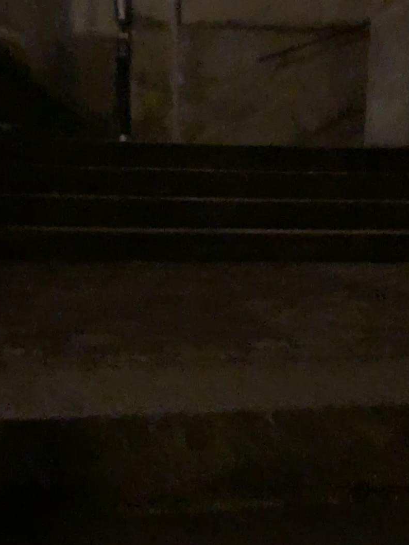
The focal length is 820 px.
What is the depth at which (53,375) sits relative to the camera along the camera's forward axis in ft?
5.05

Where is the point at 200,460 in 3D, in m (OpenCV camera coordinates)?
(-0.01, 0.31, 1.34)

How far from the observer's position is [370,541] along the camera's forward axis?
1.24 m

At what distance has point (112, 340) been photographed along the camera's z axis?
6.15 feet

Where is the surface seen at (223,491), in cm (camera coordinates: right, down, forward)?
(3, 37, 137)

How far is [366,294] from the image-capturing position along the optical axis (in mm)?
2714

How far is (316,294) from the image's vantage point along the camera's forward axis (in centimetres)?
271

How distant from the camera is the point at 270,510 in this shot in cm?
136

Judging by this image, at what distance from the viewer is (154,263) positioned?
3598 millimetres

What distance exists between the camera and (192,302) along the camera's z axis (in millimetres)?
2489

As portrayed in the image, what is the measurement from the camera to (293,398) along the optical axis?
1.43 meters
